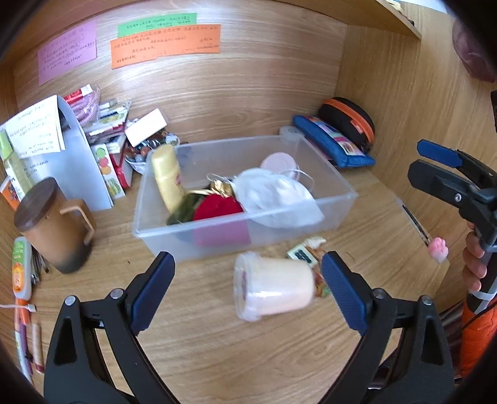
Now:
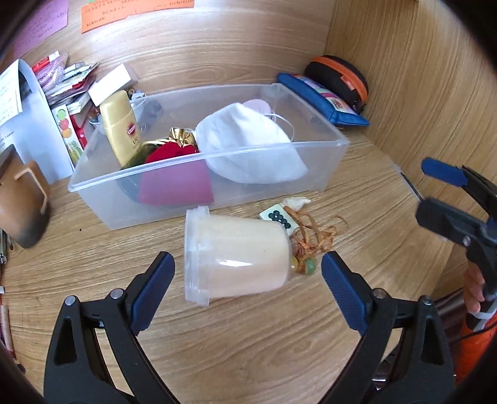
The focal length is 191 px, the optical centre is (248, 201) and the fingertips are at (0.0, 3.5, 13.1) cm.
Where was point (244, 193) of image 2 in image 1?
[274, 235]
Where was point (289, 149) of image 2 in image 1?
[313, 205]
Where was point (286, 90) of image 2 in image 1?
[306, 142]
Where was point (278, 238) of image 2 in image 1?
[305, 273]
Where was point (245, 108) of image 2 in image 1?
[284, 180]
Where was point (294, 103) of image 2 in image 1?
[313, 155]
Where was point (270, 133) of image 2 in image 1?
[299, 194]
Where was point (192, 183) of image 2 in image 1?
[236, 231]
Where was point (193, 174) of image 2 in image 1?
[237, 225]
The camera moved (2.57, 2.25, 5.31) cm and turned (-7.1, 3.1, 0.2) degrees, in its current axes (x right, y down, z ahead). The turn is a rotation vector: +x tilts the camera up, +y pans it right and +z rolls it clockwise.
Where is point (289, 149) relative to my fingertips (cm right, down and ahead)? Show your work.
Same point in image 1: (313, 205)
Lens distortion: too large to triangulate
Estimated depth ≈ 15.1 cm
Right of the camera ≈ 3.4 cm
Down from the camera ≈ -4.3 cm
From the fingertips = (right, down, depth) − fingertips = (3.4, -4.3, 15.1) − (0.0, 3.5, 13.1) = (3.4, -7.8, 2.0) cm
Is that point where the fingertips would close? no
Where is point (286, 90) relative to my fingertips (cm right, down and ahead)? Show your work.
Same point in image 1: (306, 142)
Lens distortion: too large to triangulate
Estimated depth ≈ 23.8 cm
Right of the camera ≈ 5.6 cm
Down from the camera ≈ -15.9 cm
From the fingertips = (right, down, depth) − fingertips = (5.6, -15.9, 23.8) − (0.0, 3.5, 13.1) = (5.6, -19.4, 10.7) cm
Is that point where the fingertips would close? no
